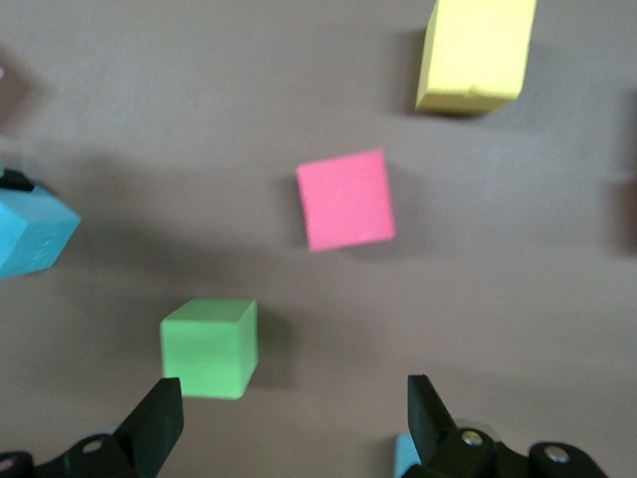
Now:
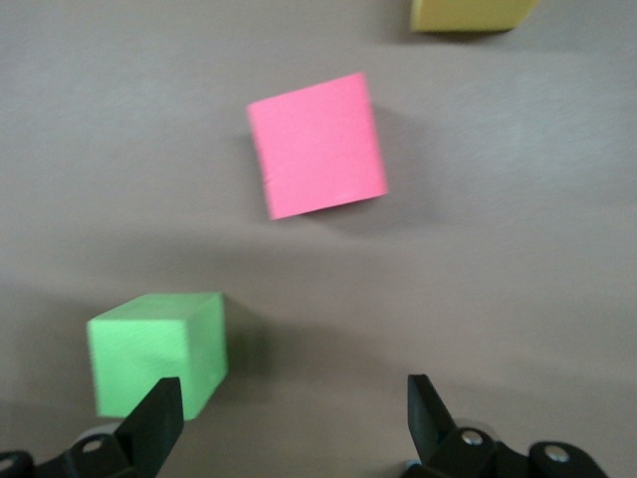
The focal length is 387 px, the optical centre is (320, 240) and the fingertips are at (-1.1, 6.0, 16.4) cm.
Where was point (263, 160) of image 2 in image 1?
[306, 208]
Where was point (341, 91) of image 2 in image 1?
[367, 162]
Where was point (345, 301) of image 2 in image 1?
[357, 308]
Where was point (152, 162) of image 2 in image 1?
[207, 195]
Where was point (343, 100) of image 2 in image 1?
[368, 168]
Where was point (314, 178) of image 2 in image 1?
[343, 223]
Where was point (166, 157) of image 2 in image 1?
[218, 191]
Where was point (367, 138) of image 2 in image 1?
[383, 196]
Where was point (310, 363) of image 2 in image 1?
[327, 356]
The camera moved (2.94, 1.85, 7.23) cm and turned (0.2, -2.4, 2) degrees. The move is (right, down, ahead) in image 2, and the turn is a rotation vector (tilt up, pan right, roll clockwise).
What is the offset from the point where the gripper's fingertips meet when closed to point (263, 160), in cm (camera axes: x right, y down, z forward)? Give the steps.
In image 1: (306, 208)
Lens distortion: small
With the camera's turn undone = (306, 208) rotated by (-0.2, 2.4, -2) degrees = (321, 210)
Parallax in x = 321 - 263 = 58 px
Pixels from centre = 321 - 320 = 1 px
Depth = (focal length · move right - pixels from centre · move ahead) / parallax = (387 · 2.94 - 1 · 7.23) / 58 = (1137.78 - 7.23) / 58 = 1130.55 / 58 = 19.5 cm
Right of the camera = (x - centre x) · depth / focal length = (263 - 320) · 19.5 / 387 = -2.9 cm
Down from the camera = (y - centre y) · depth / focal length = (160 - 240) · 19.5 / 387 = -4.0 cm
From the fingertips = (right, down, depth) - fingertips = (-2.9, -4.0, 19.5) - (-1.1, 6.0, 16.4) = (-1.8, -10.0, 3.1) cm
Between the fingers? no
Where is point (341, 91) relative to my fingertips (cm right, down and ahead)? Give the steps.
In image 1: (367, 162)
Lens distortion: small
With the camera's turn undone = (367, 162) rotated by (-0.2, 2.4, -2) degrees = (381, 161)
Parallax in y = 161 - 91 = 70 px
Pixels from centre = 161 - 240 = -79 px
Depth = (focal length · move down - pixels from centre · move ahead) / parallax = (387 · 1.85 - (-79) · 7.23) / 70 = (715.95 - (-571.17)) / 70 = 1287.12 / 70 = 18.4 cm
Right of the camera = (x - centre x) · depth / focal length = (341 - 320) · 18.4 / 387 = 1.0 cm
Down from the camera = (y - centre y) · depth / focal length = (91 - 240) · 18.4 / 387 = -7.1 cm
From the fingertips = (right, down, depth) - fingertips = (1.0, -7.1, 18.4) - (-1.1, 6.0, 16.4) = (2.1, -13.1, 2.0) cm
Between the fingers? no
